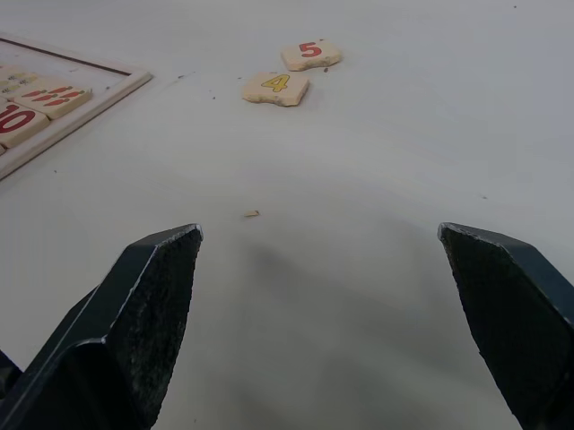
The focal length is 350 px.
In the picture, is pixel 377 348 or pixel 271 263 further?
pixel 271 263

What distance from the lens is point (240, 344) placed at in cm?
10.6

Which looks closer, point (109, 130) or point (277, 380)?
point (277, 380)

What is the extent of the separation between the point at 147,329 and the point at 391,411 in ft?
0.22

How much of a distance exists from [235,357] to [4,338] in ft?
0.26

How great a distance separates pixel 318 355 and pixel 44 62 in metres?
0.27

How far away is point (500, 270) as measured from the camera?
0.240 feet

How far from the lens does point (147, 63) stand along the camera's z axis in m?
0.24

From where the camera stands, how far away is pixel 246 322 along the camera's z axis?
0.11 metres

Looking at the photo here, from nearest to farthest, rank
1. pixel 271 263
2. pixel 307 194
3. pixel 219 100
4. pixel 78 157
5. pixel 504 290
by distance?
pixel 504 290 → pixel 271 263 → pixel 307 194 → pixel 78 157 → pixel 219 100

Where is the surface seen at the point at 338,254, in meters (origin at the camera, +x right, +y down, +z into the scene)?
(0.020, 0.016, 0.129)

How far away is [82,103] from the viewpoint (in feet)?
0.66

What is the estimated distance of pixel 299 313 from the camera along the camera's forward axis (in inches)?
4.52

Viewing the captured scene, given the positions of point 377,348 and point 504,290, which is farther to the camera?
point 377,348

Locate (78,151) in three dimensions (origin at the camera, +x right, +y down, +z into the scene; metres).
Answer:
(-0.106, -0.030, 0.177)

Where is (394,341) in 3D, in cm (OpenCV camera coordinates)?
(3.3, 3.9, 10.4)

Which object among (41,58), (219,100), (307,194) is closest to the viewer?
(307,194)

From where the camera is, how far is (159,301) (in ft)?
0.23

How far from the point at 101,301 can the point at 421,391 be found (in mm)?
81

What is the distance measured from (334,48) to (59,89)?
17.3cm

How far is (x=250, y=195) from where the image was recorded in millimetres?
152

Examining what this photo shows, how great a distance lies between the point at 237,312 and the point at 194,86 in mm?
154

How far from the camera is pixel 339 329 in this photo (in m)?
0.11
